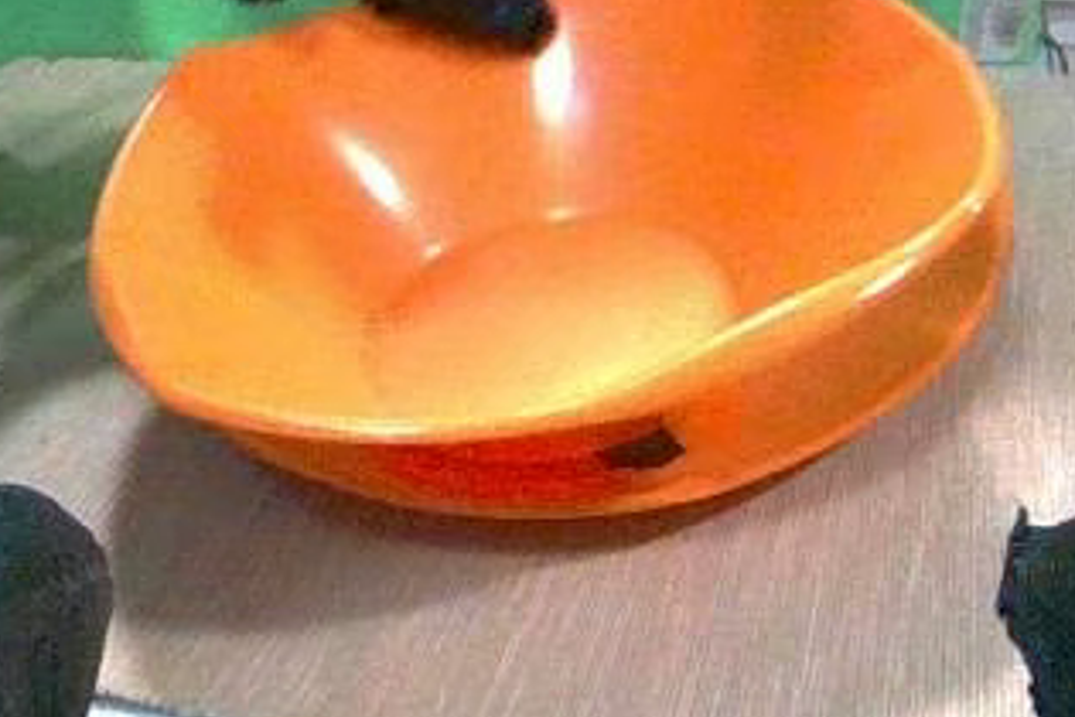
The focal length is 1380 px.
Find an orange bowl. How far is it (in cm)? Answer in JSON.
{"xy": [639, 264], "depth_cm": 36.4}
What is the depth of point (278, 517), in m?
0.311
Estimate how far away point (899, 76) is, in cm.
32.6
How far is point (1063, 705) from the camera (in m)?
0.089
